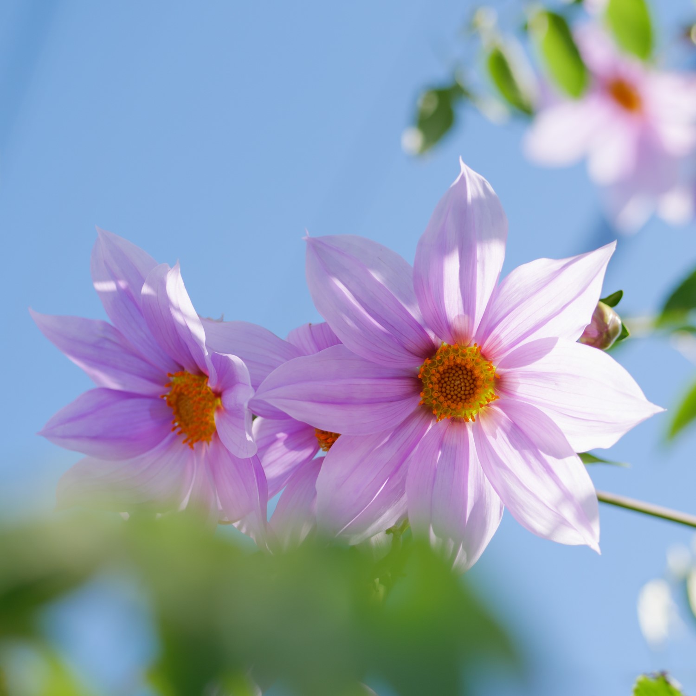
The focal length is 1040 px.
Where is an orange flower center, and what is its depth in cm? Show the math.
Location: (457, 382)
Endpoints: (423, 404), (489, 361)
Apparent size = sqrt((489 - 423)^2 + (404 - 361)^2) = 79 px
Actual size ≈ 3.3 cm
Depth = focal length * actual size / apparent size = 1040 * 3.3 / 79 = 43.4 cm
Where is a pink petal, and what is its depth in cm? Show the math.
Location: (460, 257)
Endpoints: (445, 340), (476, 173)
Apparent size = sqrt((476 - 445)^2 + (340 - 173)^2) = 170 px
Actual size ≈ 6.5 cm
Depth = focal length * actual size / apparent size = 1040 * 6.5 / 170 = 39.8 cm
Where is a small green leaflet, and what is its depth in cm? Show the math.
Location: (559, 52)
Endpoints: (539, 10), (580, 96)
Apparent size = sqrt((580 - 539)^2 + (96 - 10)^2) = 95 px
Actual size ≈ 4.5 cm
Depth = focal length * actual size / apparent size = 1040 * 4.5 / 95 = 49.3 cm
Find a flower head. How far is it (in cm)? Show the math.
Location: (458, 383)
Endpoints: (360, 238), (561, 541)
Apparent size = sqrt((561 - 360)^2 + (541 - 238)^2) = 364 px
Actual size ≈ 14.1 cm
Depth = focal length * actual size / apparent size = 1040 * 14.1 / 364 = 40.3 cm
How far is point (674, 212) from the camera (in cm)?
65.0
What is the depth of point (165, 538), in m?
0.208
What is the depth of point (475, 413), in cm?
43.4
